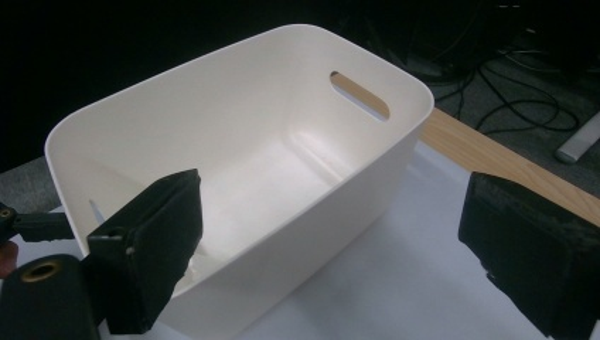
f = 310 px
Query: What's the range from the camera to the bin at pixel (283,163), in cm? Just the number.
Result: 38.7
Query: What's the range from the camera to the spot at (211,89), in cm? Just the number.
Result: 30.3
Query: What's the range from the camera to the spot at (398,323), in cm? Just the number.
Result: 27.0
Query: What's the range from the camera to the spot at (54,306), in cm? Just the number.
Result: 5.0
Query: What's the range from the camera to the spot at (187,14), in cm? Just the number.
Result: 109.5
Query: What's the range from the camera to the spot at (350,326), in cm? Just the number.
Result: 27.0
